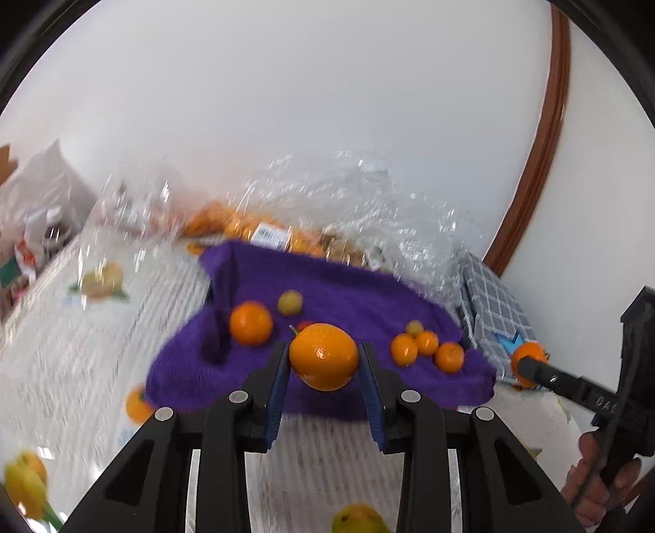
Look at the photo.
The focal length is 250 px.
1. Could you tell me the width of the small yellow-green fruit? No need to be exact.
I'd say 27 millimetres.
2. Which of the two, the purple towel or the small yellow-green fruit, is further from the camera?
Farther: the purple towel
3. What's the 3D distance the small yellow-green fruit at x=289, y=303 to the purple towel at x=328, y=283? No need to be exact.
I'd say 100 millimetres.
